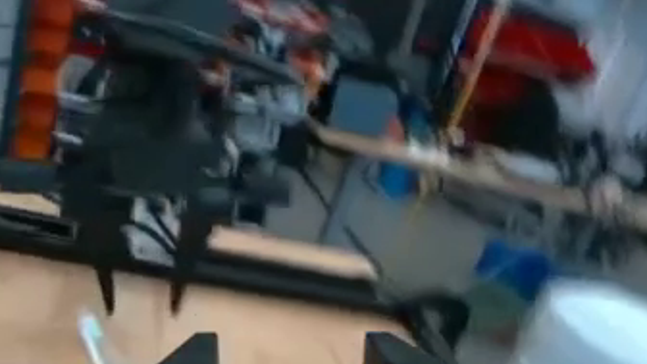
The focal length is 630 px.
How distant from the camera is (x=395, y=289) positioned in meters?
0.79

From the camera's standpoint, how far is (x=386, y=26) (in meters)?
4.24

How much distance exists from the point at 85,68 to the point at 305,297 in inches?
74.80

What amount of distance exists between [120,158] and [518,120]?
3832mm

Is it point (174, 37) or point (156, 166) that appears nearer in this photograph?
point (174, 37)

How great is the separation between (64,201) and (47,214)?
1.050 feet

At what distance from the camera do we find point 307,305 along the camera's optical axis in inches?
28.31

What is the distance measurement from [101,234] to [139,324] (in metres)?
0.21

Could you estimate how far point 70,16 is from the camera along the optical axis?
231.0 cm

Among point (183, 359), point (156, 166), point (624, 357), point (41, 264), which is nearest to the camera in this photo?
point (183, 359)

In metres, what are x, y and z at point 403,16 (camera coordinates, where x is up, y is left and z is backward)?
(1.047, -0.483, -4.239)

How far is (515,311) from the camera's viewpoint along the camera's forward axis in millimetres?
3162

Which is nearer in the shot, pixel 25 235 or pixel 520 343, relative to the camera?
pixel 520 343

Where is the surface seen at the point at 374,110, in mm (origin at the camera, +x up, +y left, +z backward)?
(245, -167, -2289)

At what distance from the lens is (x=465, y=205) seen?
4119mm

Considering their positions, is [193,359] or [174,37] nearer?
[193,359]

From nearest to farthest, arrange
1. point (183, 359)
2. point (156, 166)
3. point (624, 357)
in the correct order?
point (183, 359)
point (624, 357)
point (156, 166)

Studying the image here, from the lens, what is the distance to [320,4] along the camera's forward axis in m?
2.22

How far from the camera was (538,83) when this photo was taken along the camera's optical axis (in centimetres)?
423.2

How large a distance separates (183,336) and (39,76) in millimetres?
2144

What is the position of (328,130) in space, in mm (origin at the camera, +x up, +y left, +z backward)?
(178, -6, -2258)

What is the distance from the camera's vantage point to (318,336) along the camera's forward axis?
65.6cm

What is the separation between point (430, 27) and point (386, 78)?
2124 millimetres
